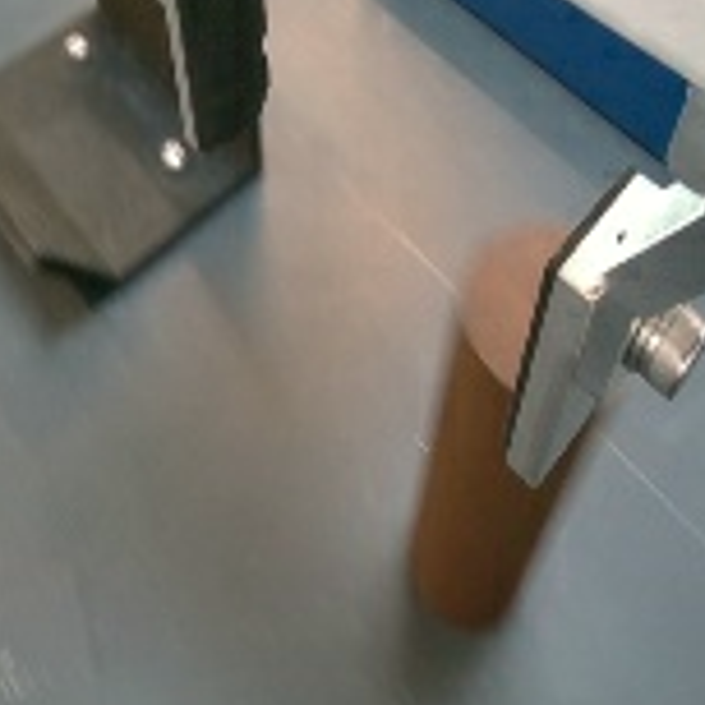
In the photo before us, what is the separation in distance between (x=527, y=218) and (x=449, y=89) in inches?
2.75

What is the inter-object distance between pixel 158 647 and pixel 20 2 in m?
0.275

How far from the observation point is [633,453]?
0.875ft

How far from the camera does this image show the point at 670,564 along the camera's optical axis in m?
0.247

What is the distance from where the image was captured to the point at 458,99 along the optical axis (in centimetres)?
35.1

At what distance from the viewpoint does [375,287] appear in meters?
0.295

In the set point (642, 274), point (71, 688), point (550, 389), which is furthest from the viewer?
point (71, 688)

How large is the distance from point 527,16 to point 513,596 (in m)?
0.230

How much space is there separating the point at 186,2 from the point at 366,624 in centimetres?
15.2

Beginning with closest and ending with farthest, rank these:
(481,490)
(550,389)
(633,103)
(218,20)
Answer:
1. (550,389)
2. (218,20)
3. (481,490)
4. (633,103)

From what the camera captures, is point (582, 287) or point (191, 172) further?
point (191, 172)

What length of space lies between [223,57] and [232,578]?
13.2cm

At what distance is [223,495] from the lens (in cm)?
25.0

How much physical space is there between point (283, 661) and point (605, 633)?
0.106m

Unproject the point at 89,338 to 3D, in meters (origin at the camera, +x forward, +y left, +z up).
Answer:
(0.277, 0.102, 0.004)

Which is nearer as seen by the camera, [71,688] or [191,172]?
[71,688]

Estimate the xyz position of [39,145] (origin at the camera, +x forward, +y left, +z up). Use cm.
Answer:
(31.4, 13.8, 6.8)

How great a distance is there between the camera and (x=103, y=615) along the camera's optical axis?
22.8cm

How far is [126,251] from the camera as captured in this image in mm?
289

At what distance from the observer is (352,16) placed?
14.83 inches

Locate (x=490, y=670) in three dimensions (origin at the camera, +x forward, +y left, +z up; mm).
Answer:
(227, -44, -76)

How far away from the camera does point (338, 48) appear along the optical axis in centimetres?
36.5

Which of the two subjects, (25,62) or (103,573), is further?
(25,62)
